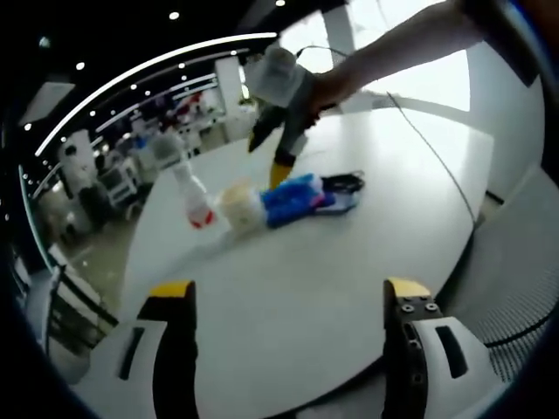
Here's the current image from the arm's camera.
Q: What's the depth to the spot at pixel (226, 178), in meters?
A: Around 0.617 m.
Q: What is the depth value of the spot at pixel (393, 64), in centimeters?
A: Somewhere near 17.2 cm.
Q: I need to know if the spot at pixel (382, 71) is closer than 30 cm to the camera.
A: Yes.
